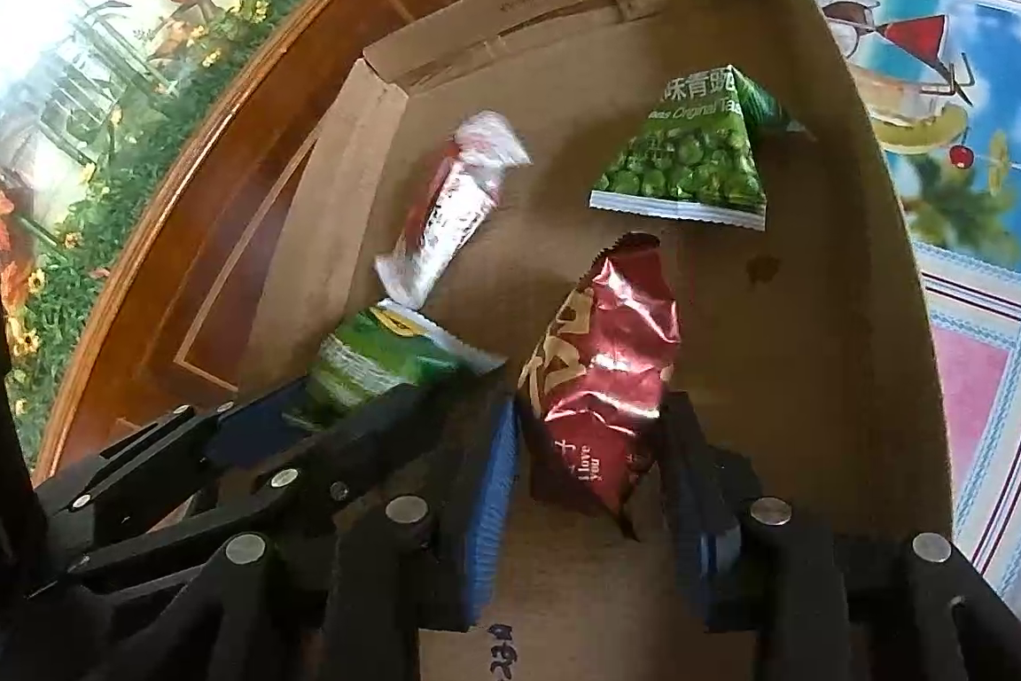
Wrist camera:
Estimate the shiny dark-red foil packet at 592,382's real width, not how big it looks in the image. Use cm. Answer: My estimate is 2.8 cm.
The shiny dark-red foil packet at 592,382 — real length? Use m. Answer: It comes to about 0.061 m.
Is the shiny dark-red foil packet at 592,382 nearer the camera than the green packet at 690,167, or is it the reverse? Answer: The shiny dark-red foil packet.
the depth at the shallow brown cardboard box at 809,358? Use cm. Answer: The depth is 12.4 cm.
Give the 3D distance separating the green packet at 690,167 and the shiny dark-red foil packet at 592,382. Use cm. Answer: Best guess: 6.4 cm.
